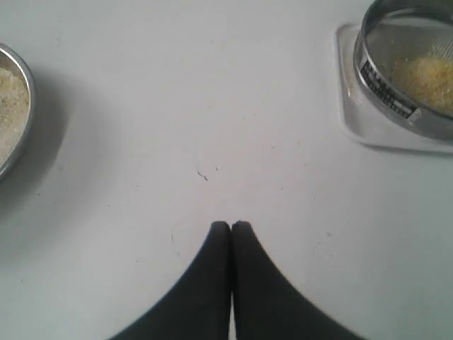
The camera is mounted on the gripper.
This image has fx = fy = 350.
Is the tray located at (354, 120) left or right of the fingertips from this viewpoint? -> Right.
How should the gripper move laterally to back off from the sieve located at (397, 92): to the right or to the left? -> Left.
